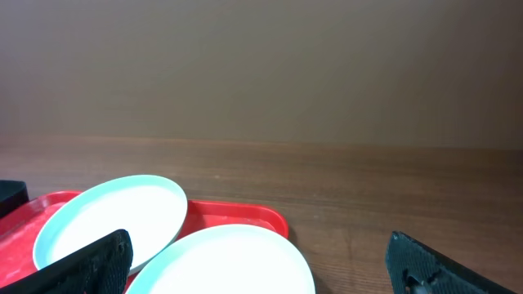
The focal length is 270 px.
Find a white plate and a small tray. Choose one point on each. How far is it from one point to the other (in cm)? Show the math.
White plate: pixel (136, 203), depth ≈ 40.6 cm
Small tray: pixel (209, 213), depth ≈ 39.2 cm
Offset across the image ≈ 11.5 cm
Depth offset = 40.6 − 39.2 = 1.4 cm
Straight-line distance = √(offset across the image² + depth offset²) = √(11.5² + 1.4²) = 11.6 cm
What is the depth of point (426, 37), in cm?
49.1
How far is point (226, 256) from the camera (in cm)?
30.9
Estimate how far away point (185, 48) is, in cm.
56.9
